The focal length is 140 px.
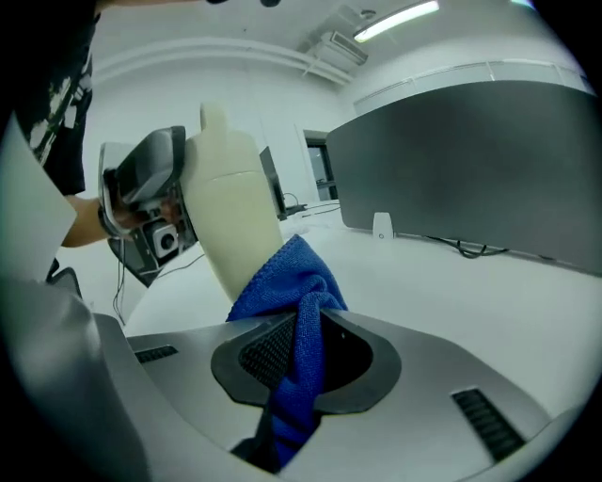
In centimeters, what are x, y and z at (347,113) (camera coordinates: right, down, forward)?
(77.6, -237.7, 211.5)

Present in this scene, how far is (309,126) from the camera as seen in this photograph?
1.79 m

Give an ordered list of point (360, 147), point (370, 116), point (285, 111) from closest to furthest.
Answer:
point (370, 116) → point (360, 147) → point (285, 111)

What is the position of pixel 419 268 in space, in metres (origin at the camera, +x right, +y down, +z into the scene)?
(0.168, 0.045, 0.177)

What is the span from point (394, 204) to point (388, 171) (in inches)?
2.66

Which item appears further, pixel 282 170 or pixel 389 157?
pixel 282 170

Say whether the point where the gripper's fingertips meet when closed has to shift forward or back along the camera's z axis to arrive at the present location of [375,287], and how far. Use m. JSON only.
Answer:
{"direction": "forward", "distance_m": 0.066}

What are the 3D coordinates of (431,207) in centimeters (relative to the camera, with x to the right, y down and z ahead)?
(22.0, -5.5, 20.0)

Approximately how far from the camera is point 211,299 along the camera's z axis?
0.23 metres

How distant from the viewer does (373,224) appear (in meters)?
0.31

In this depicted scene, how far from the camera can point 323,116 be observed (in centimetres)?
189.9

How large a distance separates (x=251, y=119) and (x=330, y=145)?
1.73 metres

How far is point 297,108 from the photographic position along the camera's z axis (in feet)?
5.34

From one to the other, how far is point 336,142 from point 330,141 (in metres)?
0.02

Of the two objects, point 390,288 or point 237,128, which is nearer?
point 390,288

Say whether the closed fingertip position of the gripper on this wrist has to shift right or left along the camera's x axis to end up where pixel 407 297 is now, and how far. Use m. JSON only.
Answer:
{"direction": "right", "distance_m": 0.126}

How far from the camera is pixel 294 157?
1.74m

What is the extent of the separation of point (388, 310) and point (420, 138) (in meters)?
0.26

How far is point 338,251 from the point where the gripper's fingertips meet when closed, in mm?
204

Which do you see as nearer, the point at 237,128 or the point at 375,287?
the point at 375,287

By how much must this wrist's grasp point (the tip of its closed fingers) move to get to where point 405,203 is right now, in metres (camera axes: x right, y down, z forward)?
(0.198, -0.121, 0.131)

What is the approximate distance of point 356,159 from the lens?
270 millimetres

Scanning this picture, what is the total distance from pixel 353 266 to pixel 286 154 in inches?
73.23

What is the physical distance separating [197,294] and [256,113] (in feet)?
6.56

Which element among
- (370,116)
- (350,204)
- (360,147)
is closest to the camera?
(370,116)

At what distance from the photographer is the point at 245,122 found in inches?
50.99

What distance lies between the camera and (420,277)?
161 mm
